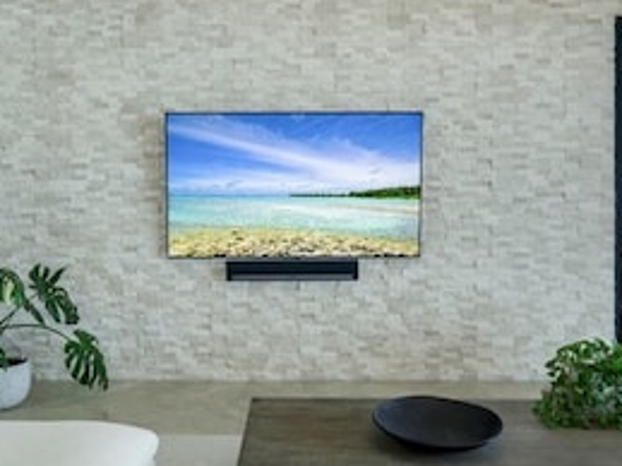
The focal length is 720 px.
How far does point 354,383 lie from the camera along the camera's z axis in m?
4.40

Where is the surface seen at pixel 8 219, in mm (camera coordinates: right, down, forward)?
(-1836, -87, 4289)

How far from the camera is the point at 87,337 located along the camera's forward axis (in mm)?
4002

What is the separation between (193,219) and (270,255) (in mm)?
507

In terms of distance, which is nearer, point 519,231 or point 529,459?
point 529,459

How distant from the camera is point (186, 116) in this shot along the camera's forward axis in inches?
165

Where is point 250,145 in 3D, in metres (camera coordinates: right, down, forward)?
(-0.36, -0.53, 4.22)

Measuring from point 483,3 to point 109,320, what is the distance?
2.96 meters

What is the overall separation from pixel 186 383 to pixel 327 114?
1.82 metres

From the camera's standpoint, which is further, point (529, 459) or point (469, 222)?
point (469, 222)

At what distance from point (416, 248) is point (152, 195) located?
1.62 metres

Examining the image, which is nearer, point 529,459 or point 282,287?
point 529,459

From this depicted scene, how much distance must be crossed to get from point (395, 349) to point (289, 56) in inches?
74.3

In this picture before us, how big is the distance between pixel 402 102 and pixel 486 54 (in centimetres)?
58

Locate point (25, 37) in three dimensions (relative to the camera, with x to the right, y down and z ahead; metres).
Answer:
(-1.73, -1.19, 4.22)

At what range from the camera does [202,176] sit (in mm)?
4232

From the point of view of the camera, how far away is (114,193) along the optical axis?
4303mm

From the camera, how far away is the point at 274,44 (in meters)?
4.24

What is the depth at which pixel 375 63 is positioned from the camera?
4.28 m

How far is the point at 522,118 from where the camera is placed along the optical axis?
433 centimetres

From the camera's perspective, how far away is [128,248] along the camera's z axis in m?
4.32
